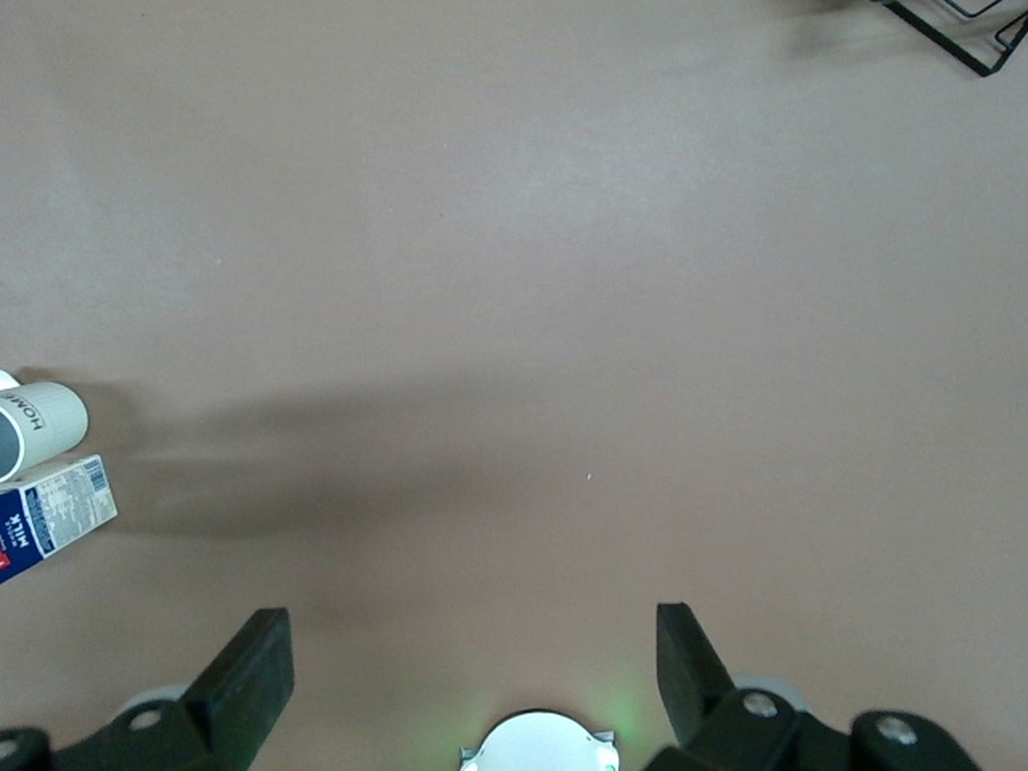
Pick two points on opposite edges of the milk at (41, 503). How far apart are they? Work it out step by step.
Actual size ≈ 7.8 cm
Opposite edges: (25, 472), (64, 546)
Size in the image = √((64 - 25)² + (546 - 472)²) = 84 px
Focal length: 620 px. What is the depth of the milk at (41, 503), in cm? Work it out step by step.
Depth = focal length × actual size / size in the image = 620 × 7.8 / 84 = 57.6 cm
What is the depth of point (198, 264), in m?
0.618
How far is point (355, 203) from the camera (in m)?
0.607
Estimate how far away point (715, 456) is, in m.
0.660
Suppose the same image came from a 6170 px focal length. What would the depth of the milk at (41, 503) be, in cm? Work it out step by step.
Depth = focal length × actual size / size in the image = 6170 × 7.8 / 84 = 572.9 cm
